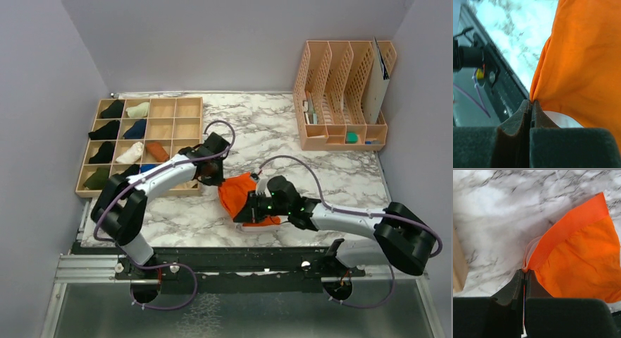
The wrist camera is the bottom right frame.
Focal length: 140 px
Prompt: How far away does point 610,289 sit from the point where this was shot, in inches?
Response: roughly 9.8 in

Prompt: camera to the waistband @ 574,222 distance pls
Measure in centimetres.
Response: roughly 18.3 cm

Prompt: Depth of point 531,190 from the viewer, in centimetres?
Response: roughly 16.9 cm

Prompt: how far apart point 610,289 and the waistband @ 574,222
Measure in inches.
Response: roughly 5.9 in

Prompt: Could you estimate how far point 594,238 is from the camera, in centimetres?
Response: roughly 19.6 cm

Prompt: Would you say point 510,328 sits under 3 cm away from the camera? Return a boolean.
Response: false

